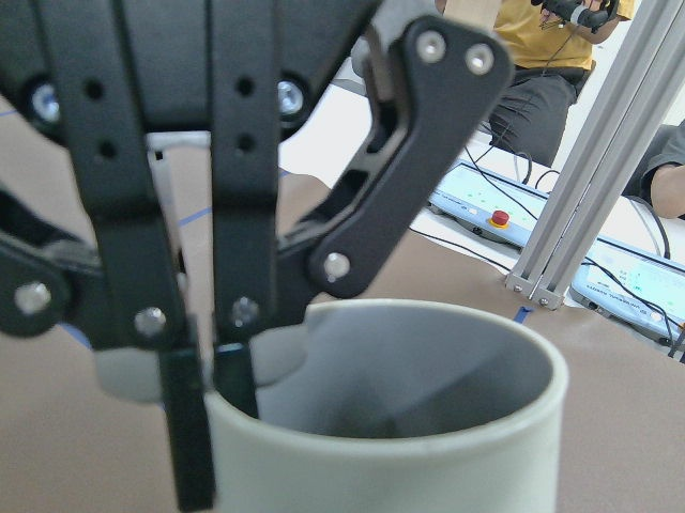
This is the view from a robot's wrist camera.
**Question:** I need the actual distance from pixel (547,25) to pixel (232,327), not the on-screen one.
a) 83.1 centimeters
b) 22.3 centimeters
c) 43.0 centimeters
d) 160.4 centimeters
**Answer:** d

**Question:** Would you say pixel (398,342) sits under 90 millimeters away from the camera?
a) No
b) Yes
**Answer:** a

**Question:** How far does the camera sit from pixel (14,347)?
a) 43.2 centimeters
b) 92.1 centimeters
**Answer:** a

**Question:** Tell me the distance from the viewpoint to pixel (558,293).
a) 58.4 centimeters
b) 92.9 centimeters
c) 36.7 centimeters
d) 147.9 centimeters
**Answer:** a

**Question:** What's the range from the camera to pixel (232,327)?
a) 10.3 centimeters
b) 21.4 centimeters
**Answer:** a

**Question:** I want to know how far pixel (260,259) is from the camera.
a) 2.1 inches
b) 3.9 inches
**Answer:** b

